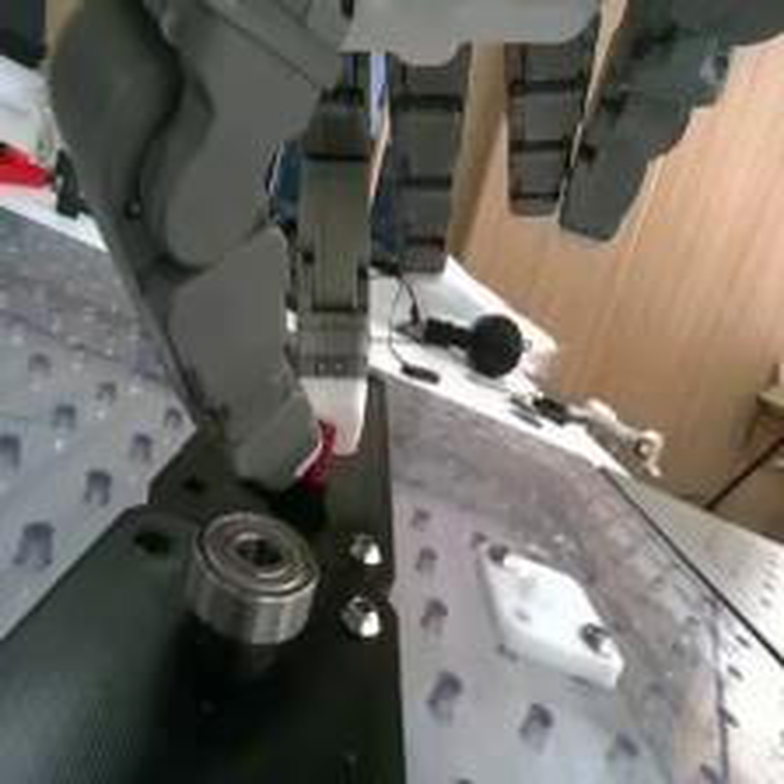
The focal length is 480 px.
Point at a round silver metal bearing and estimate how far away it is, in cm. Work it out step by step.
Location: (253, 575)
Endpoints: (189, 566), (312, 591)
Span in pixels = √((312 - 189)² + (591 - 566)²) = 126 px
True span ≈ 2.2 cm
Distance from the camera = focal length · true span / span in pixels = 480 · 2.2 / 126 = 8.4 cm
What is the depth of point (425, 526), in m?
0.185
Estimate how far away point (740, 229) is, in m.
2.616
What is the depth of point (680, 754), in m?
0.130
